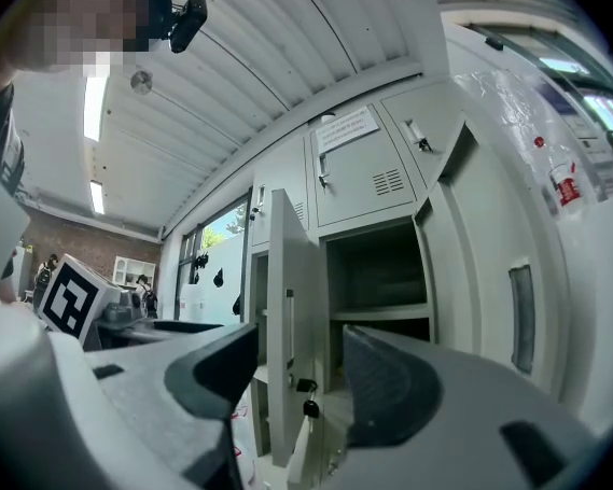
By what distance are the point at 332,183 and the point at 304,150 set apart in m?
0.229

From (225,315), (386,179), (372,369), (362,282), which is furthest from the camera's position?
(225,315)

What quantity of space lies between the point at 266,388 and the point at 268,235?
1.960 ft

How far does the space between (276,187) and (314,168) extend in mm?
173

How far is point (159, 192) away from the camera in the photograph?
2.128 m

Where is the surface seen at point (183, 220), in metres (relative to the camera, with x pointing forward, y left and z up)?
(2.719, 2.407, 0.498)

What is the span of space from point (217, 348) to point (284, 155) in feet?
2.382

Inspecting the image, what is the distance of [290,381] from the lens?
0.181 meters

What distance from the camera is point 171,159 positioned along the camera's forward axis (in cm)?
162.3

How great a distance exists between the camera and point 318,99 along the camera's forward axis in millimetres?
1182

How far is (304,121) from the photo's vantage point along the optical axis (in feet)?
4.312

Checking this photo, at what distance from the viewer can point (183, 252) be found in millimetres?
3134

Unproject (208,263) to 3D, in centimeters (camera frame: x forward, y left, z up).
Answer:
(234.3, 155.9, -29.0)

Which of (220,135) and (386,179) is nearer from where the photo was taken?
(386,179)

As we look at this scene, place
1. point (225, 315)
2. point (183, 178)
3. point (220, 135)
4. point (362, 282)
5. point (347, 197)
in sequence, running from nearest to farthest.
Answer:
1. point (347, 197)
2. point (362, 282)
3. point (220, 135)
4. point (225, 315)
5. point (183, 178)

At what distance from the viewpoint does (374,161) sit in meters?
0.411

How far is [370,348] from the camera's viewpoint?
66mm

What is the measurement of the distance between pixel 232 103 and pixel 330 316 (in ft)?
6.265

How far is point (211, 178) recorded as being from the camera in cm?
202.7

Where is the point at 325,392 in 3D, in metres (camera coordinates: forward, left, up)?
(0.334, -0.054, -0.382)

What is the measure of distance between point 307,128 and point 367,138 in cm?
115.0

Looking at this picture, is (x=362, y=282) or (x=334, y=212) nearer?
(x=334, y=212)

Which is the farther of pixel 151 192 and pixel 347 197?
pixel 151 192
